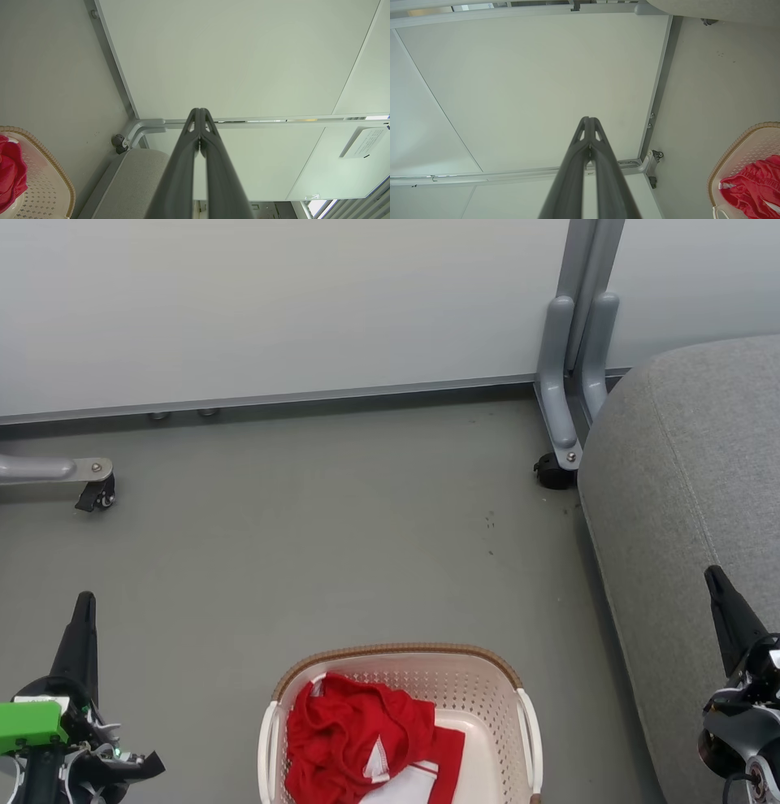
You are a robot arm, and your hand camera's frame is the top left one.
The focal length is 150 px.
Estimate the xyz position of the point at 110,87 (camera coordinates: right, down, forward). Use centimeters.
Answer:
(-44.9, -9.6, 78.9)

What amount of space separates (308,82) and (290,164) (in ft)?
2.216

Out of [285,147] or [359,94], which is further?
[285,147]

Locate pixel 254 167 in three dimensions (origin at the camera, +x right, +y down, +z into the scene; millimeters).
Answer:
(448, 479, 1132)

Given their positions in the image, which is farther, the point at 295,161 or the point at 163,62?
the point at 295,161

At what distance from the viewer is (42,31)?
44.8 cm

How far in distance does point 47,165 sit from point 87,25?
1.933 feet

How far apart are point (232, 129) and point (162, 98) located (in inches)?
18.69

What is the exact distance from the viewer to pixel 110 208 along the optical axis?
1.650 feet

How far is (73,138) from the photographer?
555mm

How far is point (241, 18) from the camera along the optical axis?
60.3 centimetres

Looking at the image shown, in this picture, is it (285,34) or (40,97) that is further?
(285,34)

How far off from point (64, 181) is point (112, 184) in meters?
0.242

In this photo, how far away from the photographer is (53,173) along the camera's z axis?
357 mm

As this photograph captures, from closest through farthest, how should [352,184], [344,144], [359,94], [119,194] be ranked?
[119,194] → [359,94] → [344,144] → [352,184]

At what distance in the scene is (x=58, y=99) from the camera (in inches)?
19.78

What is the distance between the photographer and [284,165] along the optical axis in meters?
1.093

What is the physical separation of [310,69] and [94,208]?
42.15 inches

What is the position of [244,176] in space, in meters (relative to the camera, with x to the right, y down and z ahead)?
(0.399, 0.579, 1.199)

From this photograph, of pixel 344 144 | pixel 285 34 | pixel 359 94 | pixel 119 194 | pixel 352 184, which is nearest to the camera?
pixel 119 194

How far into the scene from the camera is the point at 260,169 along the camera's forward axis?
3.751 feet

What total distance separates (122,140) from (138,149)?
0.123 m

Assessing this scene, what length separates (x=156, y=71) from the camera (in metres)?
0.753
